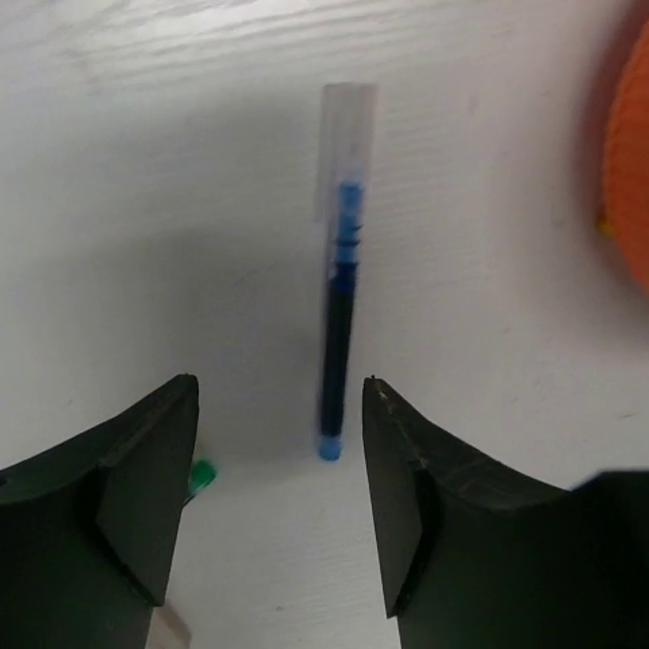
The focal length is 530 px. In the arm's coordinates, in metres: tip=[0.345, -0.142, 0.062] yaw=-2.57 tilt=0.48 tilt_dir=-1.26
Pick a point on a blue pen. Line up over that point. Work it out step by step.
Blue pen: at (348, 102)
Where the gripper would land: (265, 320)
Error right in the picture ≈ 0.028 m
Error up in the picture ≈ 0.073 m
Picture right, in the arm's axes = (cos(yaw), sin(yaw)) = (cos(-2.57), sin(-2.57)) = (-0.841, -0.541)
Picture up, in the arm's axes = (-sin(yaw), cos(yaw)) = (0.541, -0.841)
Move = error right × picture right + error up × picture up = 0.028 × (-0.841, -0.541) + 0.073 × (0.541, -0.841) = (0.016, -0.077) m
Goal = tip + move = (0.345, -0.142) + (0.016, -0.077) = (0.361, -0.219) m
Distance to move = √(0.016² + (-0.077)²) = 0.079 m
Already lined up (within 0.02 m)? 0.079 ≥ 0.02, so no
